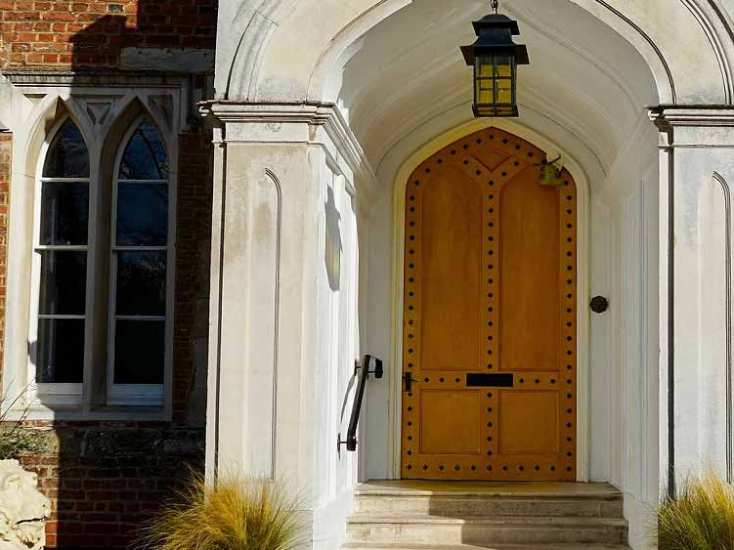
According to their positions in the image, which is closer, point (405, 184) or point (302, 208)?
point (302, 208)

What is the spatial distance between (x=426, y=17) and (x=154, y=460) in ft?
13.6

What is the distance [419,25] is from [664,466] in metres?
3.28

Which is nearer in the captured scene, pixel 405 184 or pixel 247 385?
pixel 247 385

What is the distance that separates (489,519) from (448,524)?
31cm

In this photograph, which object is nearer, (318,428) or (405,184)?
(318,428)

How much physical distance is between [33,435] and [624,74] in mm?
5432

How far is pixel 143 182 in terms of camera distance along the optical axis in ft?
32.5

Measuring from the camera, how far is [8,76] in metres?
9.76

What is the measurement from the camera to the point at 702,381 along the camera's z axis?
672 cm

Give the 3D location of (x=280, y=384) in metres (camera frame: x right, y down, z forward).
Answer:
(-0.51, 0.66, 7.02)

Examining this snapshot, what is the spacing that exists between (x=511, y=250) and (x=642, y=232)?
213 centimetres

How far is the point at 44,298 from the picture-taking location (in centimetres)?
997

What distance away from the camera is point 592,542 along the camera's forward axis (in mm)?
8114

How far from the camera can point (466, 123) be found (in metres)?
9.74

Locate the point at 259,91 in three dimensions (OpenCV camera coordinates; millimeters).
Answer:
(-651, -1127, 7191)

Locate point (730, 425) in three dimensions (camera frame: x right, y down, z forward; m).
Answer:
(2.15, 0.89, 6.67)

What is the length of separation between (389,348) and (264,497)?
3287mm

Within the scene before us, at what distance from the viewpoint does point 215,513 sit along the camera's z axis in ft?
21.5

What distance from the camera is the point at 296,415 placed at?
6.98 meters

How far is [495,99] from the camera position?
6.90m
